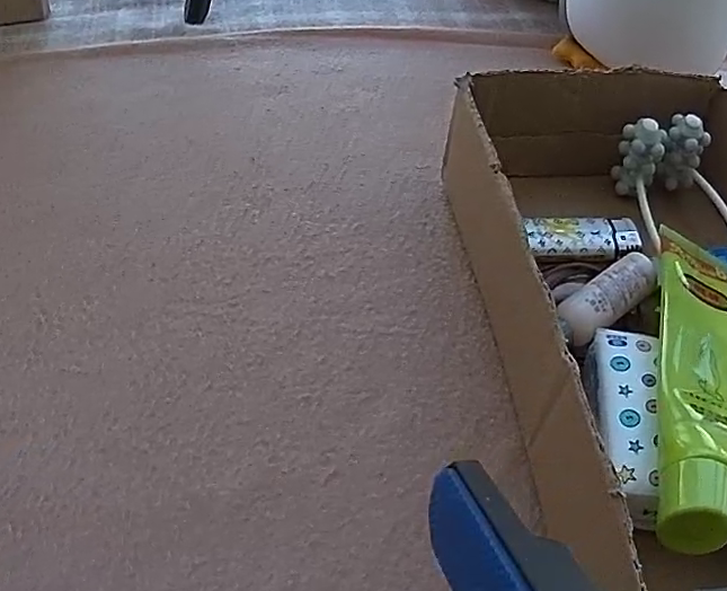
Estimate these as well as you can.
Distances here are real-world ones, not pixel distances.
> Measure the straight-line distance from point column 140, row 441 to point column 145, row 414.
1.2 centimeters
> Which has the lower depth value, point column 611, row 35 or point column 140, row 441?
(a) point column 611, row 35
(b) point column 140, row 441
b
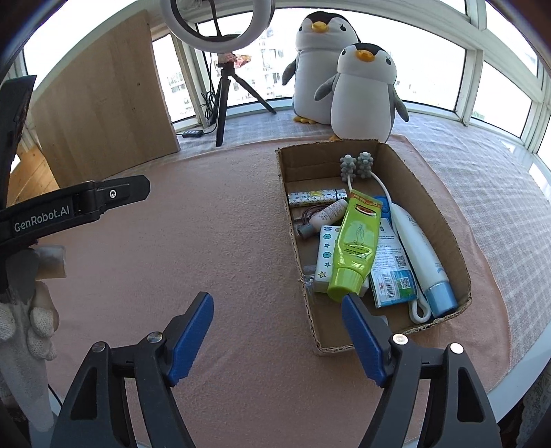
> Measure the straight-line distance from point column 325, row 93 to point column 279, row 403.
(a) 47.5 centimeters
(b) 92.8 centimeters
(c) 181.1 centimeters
a
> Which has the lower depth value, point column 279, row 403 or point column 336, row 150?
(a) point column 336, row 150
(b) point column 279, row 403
b
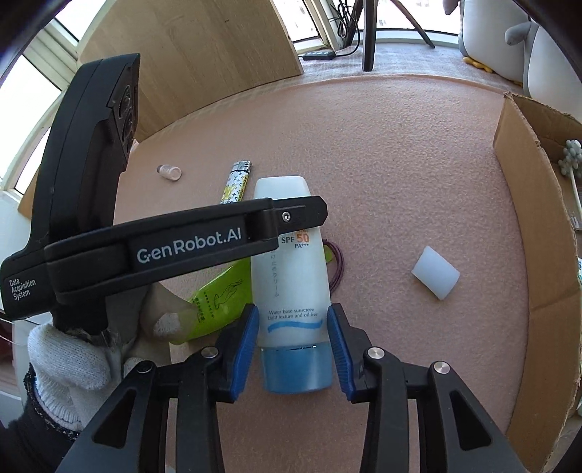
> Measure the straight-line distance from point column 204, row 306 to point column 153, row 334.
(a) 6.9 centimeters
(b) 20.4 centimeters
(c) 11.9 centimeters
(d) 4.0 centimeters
a
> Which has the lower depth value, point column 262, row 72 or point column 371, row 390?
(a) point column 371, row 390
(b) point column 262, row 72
a
